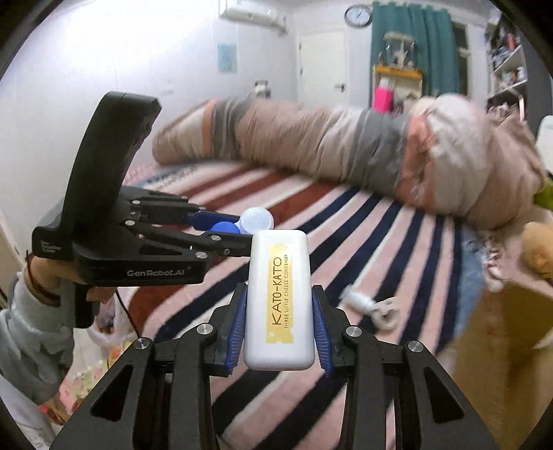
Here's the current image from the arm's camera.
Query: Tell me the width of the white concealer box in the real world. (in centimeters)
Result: 3.4 centimetres
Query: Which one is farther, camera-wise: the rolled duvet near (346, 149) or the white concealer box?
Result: the rolled duvet
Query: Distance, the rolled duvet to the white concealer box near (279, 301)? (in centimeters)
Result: 54.4 centimetres
